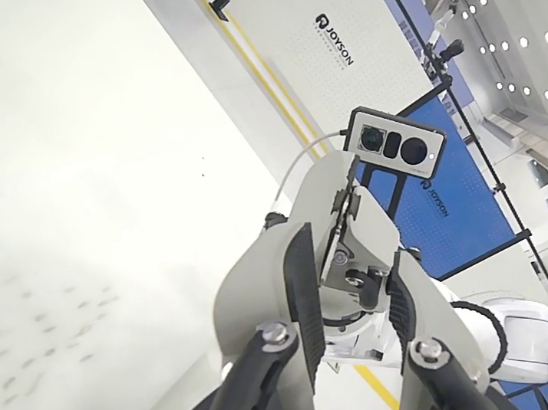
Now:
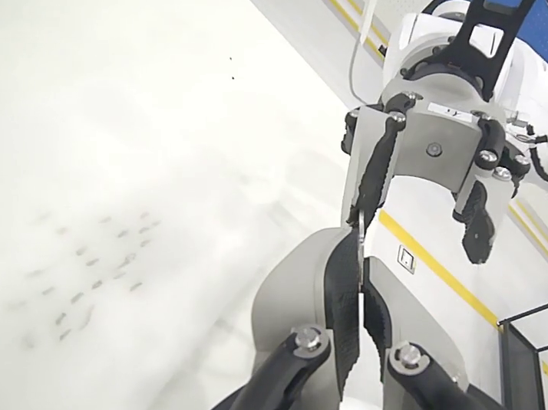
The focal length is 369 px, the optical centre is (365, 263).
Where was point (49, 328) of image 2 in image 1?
out of view
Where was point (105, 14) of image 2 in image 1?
[101, 105]
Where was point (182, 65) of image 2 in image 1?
[161, 159]
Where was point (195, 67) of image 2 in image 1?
[172, 161]
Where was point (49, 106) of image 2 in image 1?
[37, 178]
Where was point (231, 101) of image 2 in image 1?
[199, 195]
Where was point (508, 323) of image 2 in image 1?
out of view
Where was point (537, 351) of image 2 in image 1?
out of view
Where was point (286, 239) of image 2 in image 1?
hidden
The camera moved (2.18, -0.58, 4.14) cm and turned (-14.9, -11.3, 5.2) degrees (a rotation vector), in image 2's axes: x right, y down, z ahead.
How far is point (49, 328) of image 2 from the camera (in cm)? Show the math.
Match in image 1: out of view, so can't triangulate
Estimated depth ≈ 20.4 cm
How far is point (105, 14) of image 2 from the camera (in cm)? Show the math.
Match in image 1: (101, 105)
Lens distortion: too large to triangulate
Estimated depth ≈ 31.8 cm
